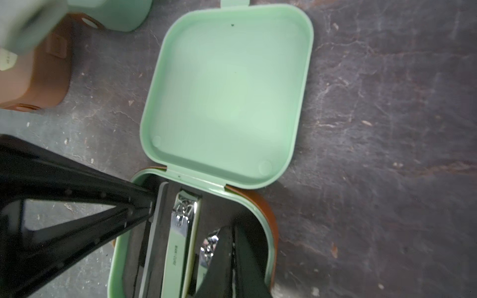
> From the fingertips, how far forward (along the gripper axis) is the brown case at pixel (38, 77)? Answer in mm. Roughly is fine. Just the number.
107
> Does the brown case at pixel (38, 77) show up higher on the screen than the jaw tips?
yes
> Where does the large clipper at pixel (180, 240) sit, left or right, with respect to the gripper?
left
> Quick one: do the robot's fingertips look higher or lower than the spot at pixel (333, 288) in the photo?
higher
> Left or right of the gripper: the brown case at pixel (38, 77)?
left
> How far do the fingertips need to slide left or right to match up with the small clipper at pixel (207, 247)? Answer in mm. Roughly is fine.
left 13
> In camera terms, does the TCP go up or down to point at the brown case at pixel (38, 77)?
up
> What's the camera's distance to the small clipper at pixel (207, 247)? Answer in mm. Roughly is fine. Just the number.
77
